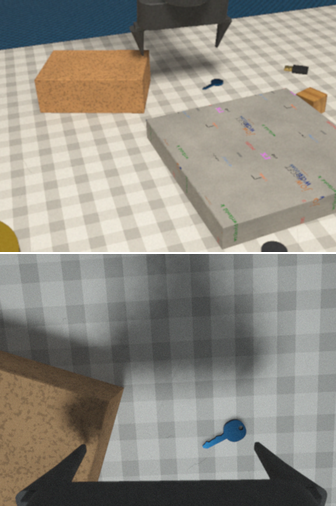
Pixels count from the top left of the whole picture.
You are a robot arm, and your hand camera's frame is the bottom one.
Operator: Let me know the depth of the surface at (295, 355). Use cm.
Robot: 20.1 cm
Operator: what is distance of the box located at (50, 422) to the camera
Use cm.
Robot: 16.0 cm
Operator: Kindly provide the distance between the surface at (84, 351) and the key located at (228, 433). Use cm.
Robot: 13.9 cm
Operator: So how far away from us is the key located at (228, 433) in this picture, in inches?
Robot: 8.2 in
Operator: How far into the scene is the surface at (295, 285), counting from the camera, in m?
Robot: 0.193 m
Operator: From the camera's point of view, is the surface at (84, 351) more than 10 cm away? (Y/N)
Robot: Y
